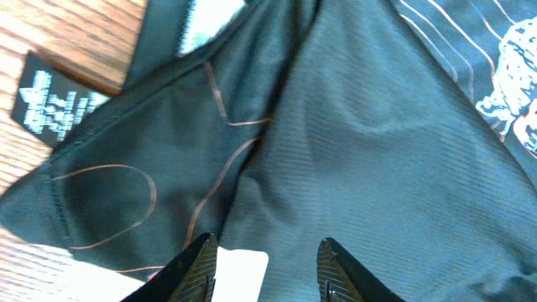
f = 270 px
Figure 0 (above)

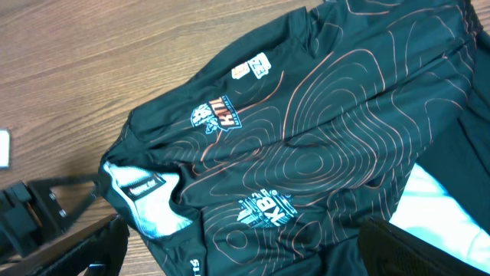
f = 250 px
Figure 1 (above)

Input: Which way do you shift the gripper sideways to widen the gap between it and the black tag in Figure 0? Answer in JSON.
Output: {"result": "right"}
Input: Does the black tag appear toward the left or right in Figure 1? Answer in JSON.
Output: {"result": "left"}
